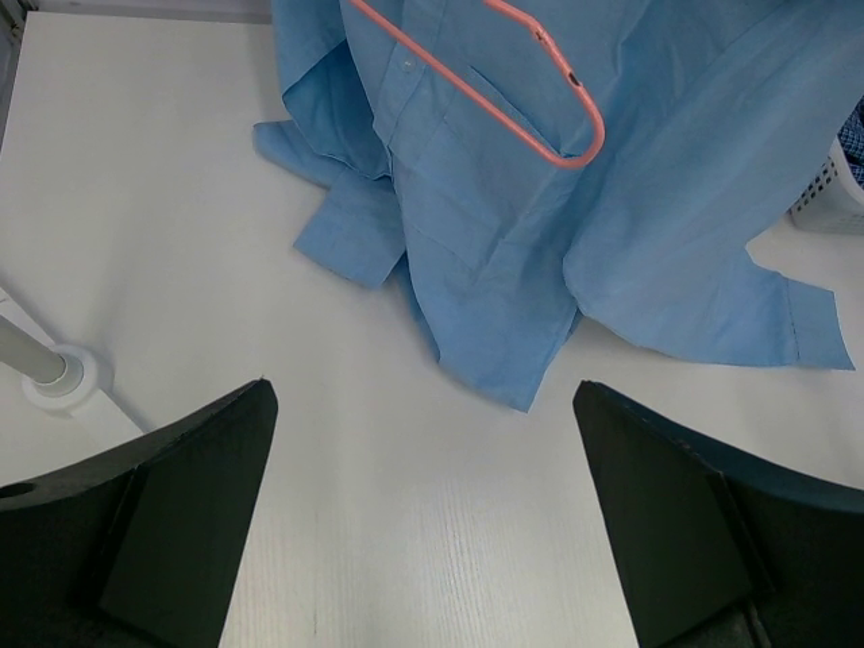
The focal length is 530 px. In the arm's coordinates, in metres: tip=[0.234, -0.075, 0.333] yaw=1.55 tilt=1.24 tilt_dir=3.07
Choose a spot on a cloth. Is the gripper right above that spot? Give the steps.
Cloth: pixel (721, 97)
Spot straight below the gripper: (371, 486)
Error right in the picture ≈ 0.160 m
Error up in the picture ≈ 0.178 m
Picture right, in the arm's axes = (cos(yaw), sin(yaw)) = (cos(1.55), sin(1.55)) = (0.021, 1.000)
Picture up, in the arm's axes = (-sin(yaw), cos(yaw)) = (-1.000, 0.021)
Move = error right × picture right + error up × picture up = 0.160 × (0.021, 1.000) + 0.178 × (-1.000, 0.021) = (-0.175, 0.164) m
Goal = tip + move = (0.234, -0.075) + (-0.175, 0.164) = (0.059, 0.089) m
Distance to move = √((-0.175)² + 0.164²) = 0.240 m
Lined up (within 0.02 m)? 0.240 ≥ 0.02, so no
